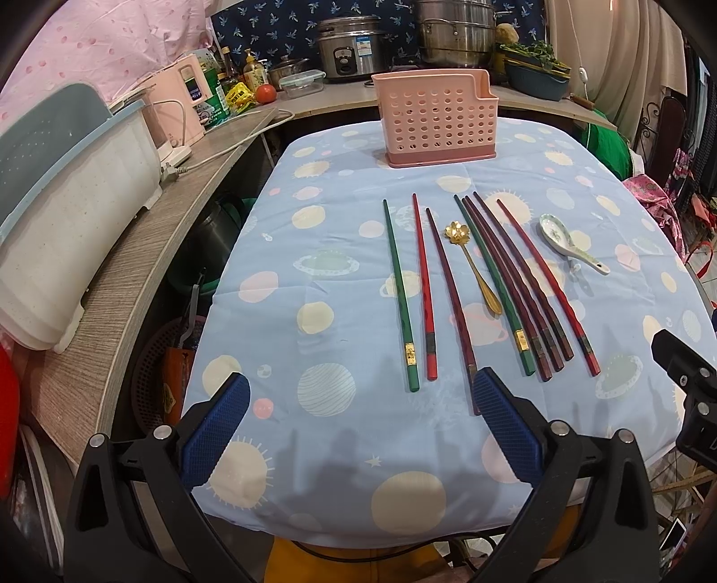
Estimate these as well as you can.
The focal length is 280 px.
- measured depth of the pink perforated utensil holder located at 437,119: 0.331 m.
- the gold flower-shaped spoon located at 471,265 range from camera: 0.261 m.
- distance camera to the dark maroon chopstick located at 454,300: 0.236 m.
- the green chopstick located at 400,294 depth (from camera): 0.253 m.
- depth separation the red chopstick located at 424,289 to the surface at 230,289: 0.046 m.
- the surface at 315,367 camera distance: 0.224 m.
